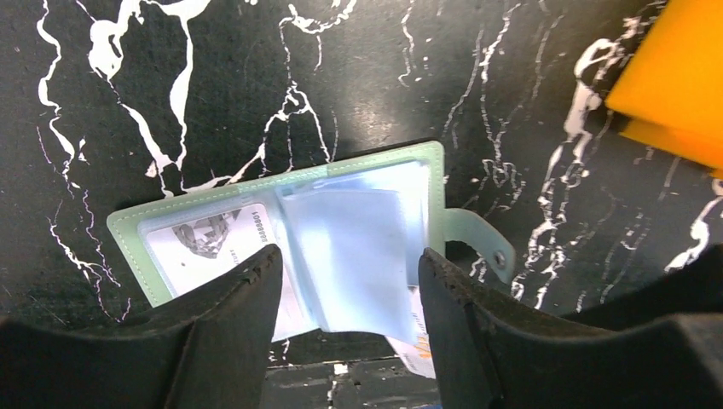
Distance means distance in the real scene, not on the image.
| direct distance point x=257, y=108–point x=332, y=221 | 63 mm |
| less depth (point x=241, y=331 vs point x=83, y=254) | Point x=241, y=331 |
| point x=546, y=176 vs point x=234, y=244 nearer | Point x=234, y=244 |
| point x=439, y=152 distance from viewpoint | 184 mm |
| spatial distance point x=234, y=244 to point x=439, y=152 | 110 mm |
| point x=257, y=108 z distance from camera | 158 mm |
